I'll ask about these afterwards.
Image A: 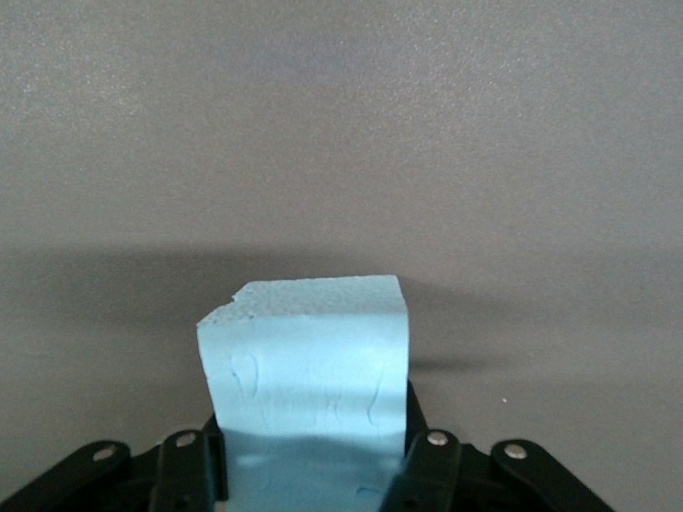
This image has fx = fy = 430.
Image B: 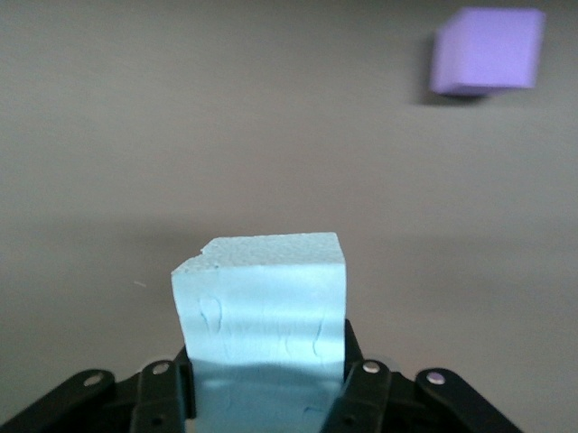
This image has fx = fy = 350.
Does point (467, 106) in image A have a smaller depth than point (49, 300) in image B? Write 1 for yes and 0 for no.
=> 1
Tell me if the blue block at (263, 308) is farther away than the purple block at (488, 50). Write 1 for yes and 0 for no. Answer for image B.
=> 0
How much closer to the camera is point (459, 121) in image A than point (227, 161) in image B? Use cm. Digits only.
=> 21.6
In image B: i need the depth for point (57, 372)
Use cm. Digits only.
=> 43.9
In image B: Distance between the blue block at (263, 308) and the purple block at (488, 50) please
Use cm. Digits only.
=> 31.0
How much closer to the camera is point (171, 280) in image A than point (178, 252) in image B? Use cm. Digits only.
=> 22.9
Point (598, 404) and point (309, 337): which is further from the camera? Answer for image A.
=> point (598, 404)
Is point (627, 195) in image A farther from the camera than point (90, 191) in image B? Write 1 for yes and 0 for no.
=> 0
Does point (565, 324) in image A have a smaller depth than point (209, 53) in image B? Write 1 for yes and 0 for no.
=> 1
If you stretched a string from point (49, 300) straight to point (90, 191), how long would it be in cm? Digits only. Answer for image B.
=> 15.0
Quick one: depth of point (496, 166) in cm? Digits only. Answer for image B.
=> 37.1
